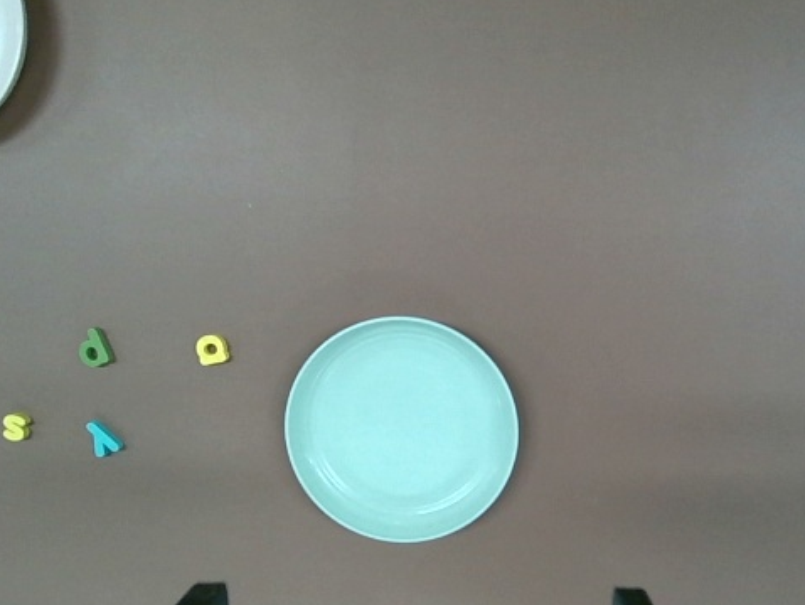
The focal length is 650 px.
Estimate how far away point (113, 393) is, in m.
0.582
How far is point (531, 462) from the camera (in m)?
0.579
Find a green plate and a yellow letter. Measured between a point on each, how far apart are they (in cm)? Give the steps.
Green plate: pixel (405, 428), depth ≈ 57.2 cm
Yellow letter: pixel (213, 349), depth ≈ 57.2 cm
Gap in the image plane ≈ 18.3 cm
Depth gap = 57.2 - 57.2 = 0.0 cm
Total distance = sqrt(gap in the image plane^2 + depth gap^2) = sqrt(18.3^2 + 0.0^2) = 18.3 cm
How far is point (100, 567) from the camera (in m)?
0.614
